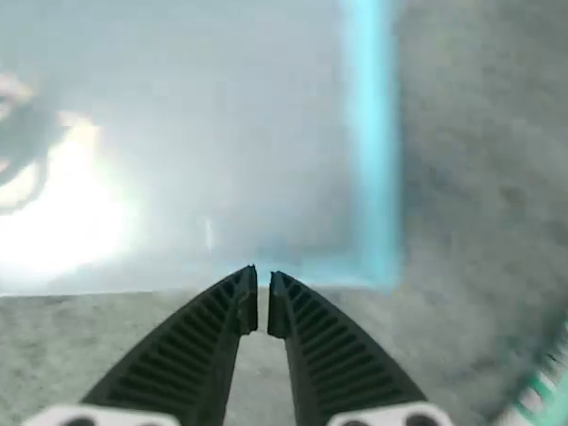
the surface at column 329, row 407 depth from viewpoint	0.08 m
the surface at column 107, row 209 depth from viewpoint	0.17 m
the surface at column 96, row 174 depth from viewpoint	0.17 m
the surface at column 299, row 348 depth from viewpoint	0.10 m
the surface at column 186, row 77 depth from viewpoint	0.16 m
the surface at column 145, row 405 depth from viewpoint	0.08 m
